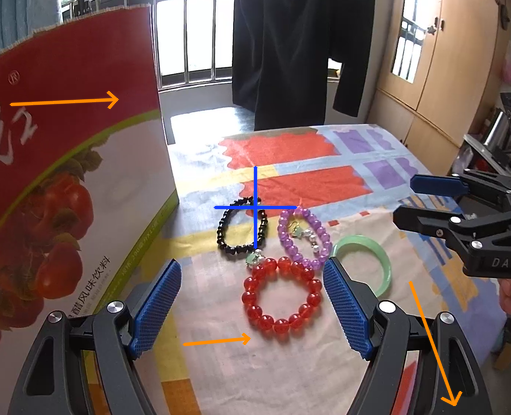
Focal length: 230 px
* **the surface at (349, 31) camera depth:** 0.495 meters
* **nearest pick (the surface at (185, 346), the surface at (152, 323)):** The surface at (152, 323)
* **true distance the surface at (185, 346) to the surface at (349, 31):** 0.808 meters
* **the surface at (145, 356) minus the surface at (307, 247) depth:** -0.087 meters
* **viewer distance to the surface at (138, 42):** 0.111 meters
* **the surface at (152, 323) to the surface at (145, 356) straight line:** 0.118 meters
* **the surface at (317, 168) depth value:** 0.320 meters
